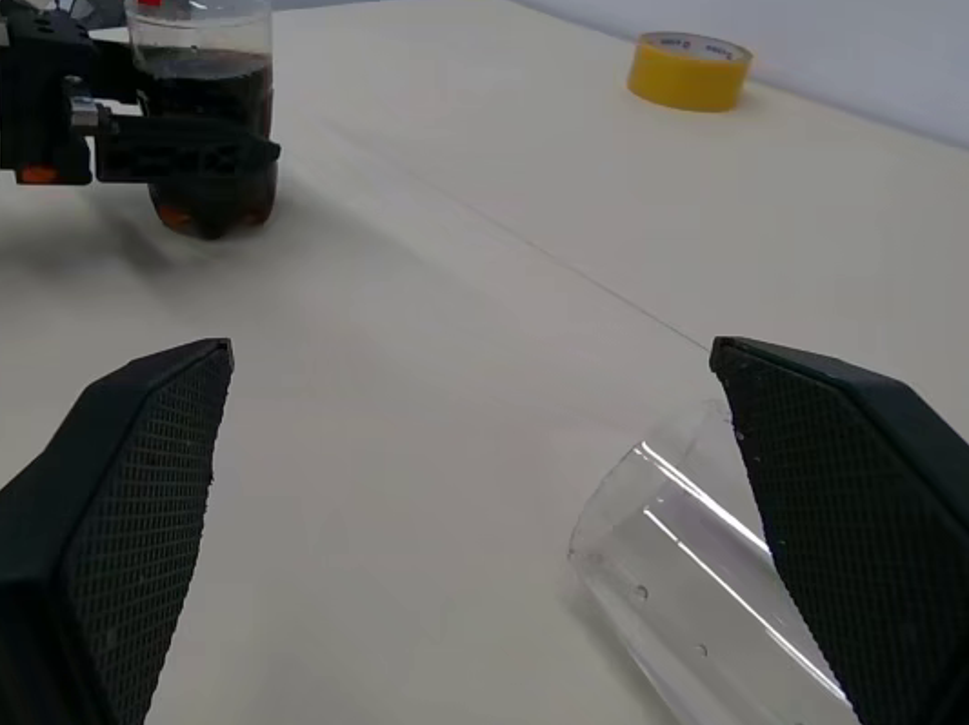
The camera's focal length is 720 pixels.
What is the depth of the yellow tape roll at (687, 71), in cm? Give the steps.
Real span: about 8.2 cm
Edge pixels: (635, 59), (742, 84)
Apparent span = sqrt((742 - 635)^2 + (84 - 59)^2) = 110 px
Distance = focal length * real span / apparent span = 720 * 8.2 / 110 = 53.7 cm
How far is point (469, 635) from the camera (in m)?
0.169
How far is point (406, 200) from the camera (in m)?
0.372
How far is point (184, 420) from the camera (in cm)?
8.4
